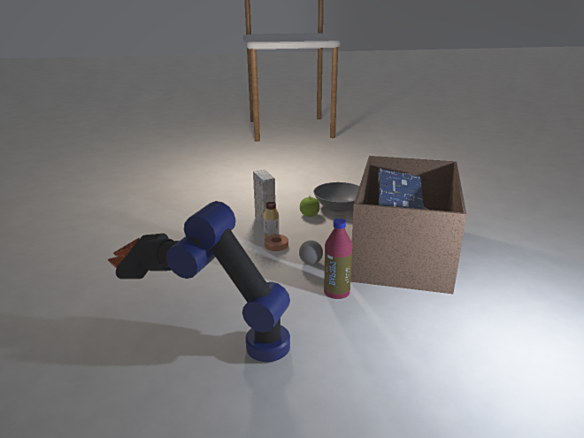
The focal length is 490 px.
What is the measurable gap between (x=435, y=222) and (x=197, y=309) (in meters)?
0.600

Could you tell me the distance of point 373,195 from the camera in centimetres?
154.2

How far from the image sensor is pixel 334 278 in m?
1.165

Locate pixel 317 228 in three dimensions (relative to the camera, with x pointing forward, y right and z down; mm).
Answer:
(1536, 80, 31)

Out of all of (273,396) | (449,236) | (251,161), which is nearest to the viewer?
(273,396)

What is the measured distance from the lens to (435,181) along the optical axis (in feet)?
4.837

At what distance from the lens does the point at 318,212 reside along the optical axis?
5.393 feet

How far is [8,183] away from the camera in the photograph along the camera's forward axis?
1.912m

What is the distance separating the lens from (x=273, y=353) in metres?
0.980

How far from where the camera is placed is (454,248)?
3.773ft

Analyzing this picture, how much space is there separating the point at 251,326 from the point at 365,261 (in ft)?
1.258

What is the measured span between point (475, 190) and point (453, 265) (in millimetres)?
737

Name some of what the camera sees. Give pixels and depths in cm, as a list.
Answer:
- box [263, 192]: 148.7 cm
- ball [311, 252]: 130.0 cm
- book [399, 189]: 135.8 cm

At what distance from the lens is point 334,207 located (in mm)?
1608

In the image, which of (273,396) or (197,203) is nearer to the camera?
(273,396)

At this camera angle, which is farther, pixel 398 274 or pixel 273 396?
pixel 398 274

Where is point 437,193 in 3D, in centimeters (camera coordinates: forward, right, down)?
(148.8, 44.8, -7.9)

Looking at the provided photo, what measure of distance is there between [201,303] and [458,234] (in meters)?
0.636
